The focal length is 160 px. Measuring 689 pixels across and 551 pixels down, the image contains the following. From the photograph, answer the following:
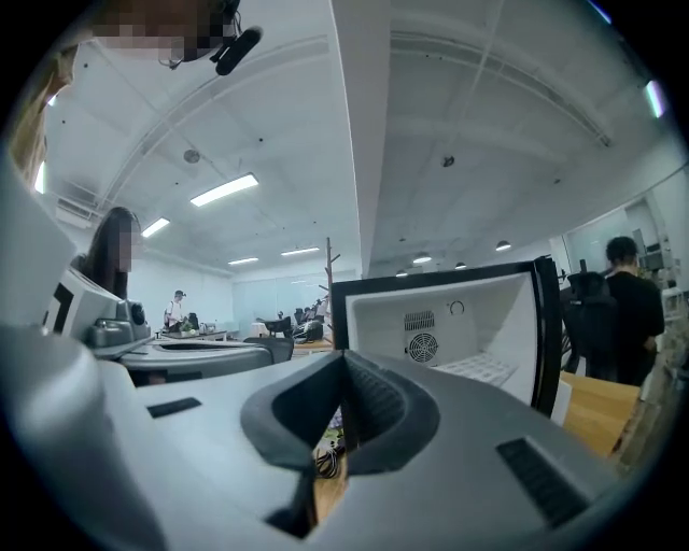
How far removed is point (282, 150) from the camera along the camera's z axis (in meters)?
2.03

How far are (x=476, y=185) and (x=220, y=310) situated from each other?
8.29 m

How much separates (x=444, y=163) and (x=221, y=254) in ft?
21.43

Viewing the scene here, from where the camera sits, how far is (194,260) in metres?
4.44

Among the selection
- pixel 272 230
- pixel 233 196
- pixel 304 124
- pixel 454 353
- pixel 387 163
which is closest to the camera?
pixel 454 353

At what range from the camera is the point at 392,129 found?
1.77m

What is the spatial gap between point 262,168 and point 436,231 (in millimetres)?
4803

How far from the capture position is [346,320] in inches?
9.11

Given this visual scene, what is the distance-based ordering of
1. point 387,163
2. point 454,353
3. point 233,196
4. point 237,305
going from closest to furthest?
point 454,353 → point 387,163 → point 233,196 → point 237,305

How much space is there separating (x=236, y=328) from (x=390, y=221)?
20.510 feet

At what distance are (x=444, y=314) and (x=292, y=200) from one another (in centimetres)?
358.0

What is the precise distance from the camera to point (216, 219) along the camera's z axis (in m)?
3.27

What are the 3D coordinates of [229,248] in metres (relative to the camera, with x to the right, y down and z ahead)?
(-3.754, -0.815, 4.648)

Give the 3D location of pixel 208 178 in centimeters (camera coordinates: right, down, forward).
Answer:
(-242.5, -168.9, 214.0)

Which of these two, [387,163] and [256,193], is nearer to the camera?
[387,163]

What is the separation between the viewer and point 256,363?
10.0 centimetres

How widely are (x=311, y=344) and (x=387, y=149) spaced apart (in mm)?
2904

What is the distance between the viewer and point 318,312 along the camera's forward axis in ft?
11.22

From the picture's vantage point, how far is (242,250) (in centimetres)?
493.9

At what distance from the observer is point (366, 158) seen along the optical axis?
0.95 meters

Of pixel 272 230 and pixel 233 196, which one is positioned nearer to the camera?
pixel 233 196

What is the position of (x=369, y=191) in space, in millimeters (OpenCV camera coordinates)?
(215, -705, 1302)

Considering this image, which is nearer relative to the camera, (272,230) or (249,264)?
(272,230)
